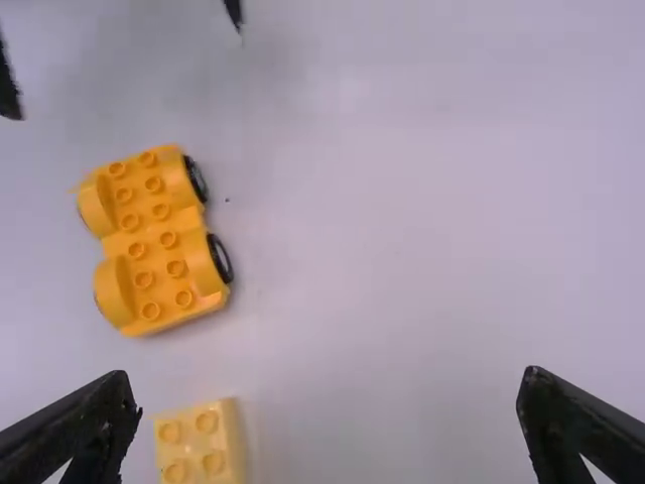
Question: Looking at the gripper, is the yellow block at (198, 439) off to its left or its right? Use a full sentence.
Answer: With respect to the fingers, the yellow block at (198, 439) is located on the left.

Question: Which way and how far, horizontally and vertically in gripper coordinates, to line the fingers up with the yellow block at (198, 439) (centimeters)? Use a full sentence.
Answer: In the gripper's frame, pointing the fingers straight at the yellow block at (198, 439) calls for a shift of 5.5 cm left and 7.5 cm down.

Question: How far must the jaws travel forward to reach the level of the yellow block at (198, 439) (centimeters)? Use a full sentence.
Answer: Along where the gripper points, the separation between its tips and the yellow block at (198, 439) is 4.5 cm.

